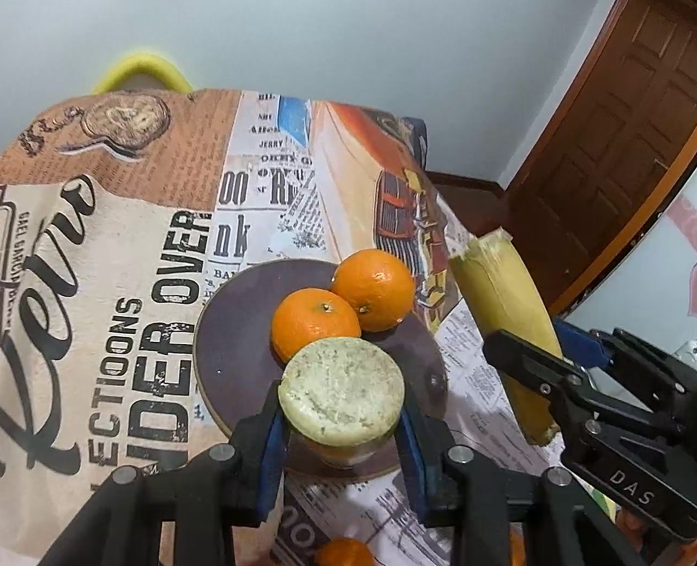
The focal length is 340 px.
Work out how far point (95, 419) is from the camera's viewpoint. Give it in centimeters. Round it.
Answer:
about 16 centimeters
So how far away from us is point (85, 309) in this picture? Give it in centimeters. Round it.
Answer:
about 21 centimeters
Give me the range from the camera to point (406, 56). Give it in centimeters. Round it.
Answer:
about 117 centimeters
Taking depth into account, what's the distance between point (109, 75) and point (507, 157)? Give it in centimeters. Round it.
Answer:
about 220 centimeters
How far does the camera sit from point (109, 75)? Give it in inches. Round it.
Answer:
about 29 inches
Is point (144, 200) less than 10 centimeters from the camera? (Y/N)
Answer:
N
